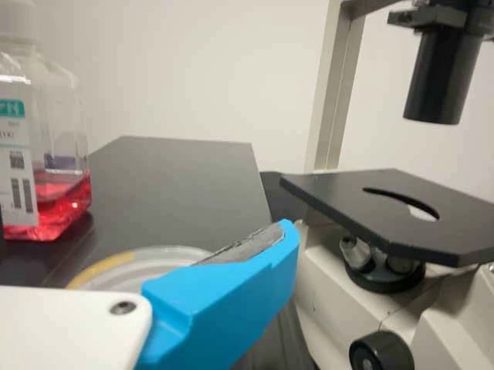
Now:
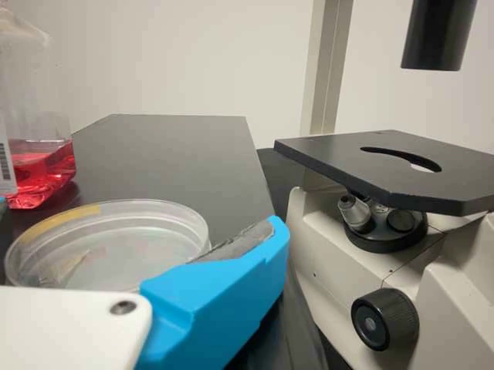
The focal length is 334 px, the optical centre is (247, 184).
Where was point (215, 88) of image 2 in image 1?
[223, 111]
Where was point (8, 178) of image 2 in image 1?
[31, 211]
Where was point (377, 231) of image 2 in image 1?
[377, 271]
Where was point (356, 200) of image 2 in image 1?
[358, 240]
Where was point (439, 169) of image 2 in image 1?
[438, 217]
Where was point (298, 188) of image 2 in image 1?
[301, 221]
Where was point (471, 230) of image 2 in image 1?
[465, 281]
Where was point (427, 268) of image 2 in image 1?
[423, 314]
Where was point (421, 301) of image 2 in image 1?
[416, 347]
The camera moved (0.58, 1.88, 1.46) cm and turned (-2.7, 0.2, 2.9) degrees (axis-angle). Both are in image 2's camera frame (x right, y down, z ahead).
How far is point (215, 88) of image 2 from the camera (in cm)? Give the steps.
Same point in image 1: (223, 111)
Lens distortion: small
With the camera's turn undone = (223, 111) rotated by (2.7, -0.2, -2.9) degrees = (217, 96)
Shift in y = 96 - 88 = 8 px, too small to triangulate
Depth ≈ 104.1 cm
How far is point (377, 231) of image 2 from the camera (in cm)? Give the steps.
Same point in image 1: (377, 271)
Lens distortion: small
With the camera's turn undone = (377, 271) rotated by (2.7, -0.2, -2.9) degrees = (378, 248)
Shift in y = 248 - 231 = 17 px
Pixels from centre = 248 - 184 = 64 px
Depth = (focal length × move down - pixels from centre × move ahead) / shift = (334 × 1.88 - 64 × 1.46) / 17 = (627.92 - 93.44) / 17 = 534.48 / 17 = 31.4 cm
